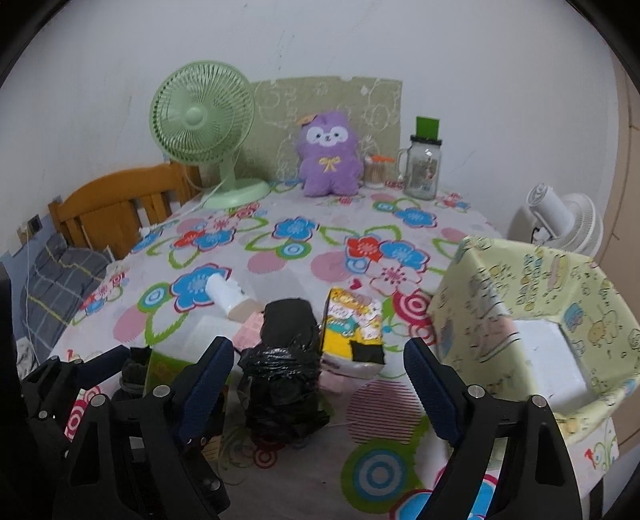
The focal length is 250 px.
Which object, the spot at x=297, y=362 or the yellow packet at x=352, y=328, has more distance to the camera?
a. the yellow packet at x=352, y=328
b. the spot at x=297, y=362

a

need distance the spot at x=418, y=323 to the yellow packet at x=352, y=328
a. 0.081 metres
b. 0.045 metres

a

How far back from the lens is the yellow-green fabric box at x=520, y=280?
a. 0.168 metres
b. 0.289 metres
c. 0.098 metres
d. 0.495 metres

a

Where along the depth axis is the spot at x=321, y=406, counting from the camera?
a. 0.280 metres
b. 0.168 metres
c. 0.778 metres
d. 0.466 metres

b

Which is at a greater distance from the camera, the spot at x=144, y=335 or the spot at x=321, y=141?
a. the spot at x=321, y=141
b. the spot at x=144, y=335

a

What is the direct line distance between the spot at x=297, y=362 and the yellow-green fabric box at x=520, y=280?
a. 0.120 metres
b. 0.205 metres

b

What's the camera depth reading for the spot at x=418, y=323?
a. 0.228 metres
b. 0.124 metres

a

